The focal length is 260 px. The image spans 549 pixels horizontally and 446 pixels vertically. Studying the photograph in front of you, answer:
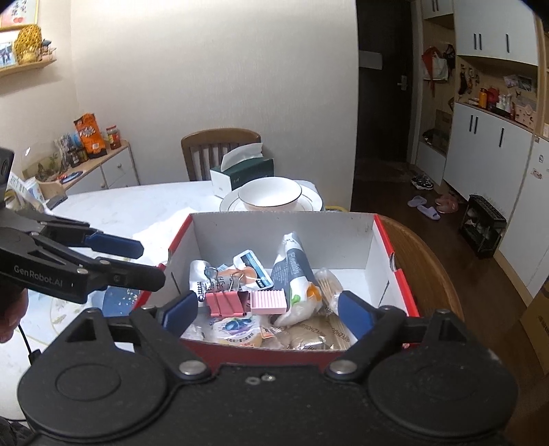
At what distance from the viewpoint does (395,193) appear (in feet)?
7.271

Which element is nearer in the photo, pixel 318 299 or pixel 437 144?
pixel 318 299

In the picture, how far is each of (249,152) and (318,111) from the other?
754 mm

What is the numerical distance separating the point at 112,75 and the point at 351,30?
1319 millimetres

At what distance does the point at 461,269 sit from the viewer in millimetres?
1358

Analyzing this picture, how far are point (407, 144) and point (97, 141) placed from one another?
10.288 feet

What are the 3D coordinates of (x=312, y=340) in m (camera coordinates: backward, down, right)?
(-0.260, 0.115, 0.047)

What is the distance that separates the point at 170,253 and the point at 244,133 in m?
1.019

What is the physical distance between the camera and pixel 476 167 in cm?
152.6

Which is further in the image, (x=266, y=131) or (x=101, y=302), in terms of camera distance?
(x=266, y=131)

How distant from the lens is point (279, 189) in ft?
1.618

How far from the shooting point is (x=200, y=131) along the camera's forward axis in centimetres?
123.8

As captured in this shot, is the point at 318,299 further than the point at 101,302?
No

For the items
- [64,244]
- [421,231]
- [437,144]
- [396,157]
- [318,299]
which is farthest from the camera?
[396,157]

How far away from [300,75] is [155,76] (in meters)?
0.764

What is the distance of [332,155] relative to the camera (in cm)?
132.2

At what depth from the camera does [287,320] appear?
287 millimetres

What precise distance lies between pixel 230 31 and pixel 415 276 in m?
1.287

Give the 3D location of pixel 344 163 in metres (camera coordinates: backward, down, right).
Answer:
(-1.346, -0.400, 0.416)

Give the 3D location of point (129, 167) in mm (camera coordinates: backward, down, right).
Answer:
(-1321, -401, -833)

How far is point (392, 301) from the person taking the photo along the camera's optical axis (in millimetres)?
256

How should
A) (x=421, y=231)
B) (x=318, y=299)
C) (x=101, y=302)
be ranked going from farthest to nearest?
1. (x=421, y=231)
2. (x=101, y=302)
3. (x=318, y=299)

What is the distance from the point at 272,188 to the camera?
1.636 ft
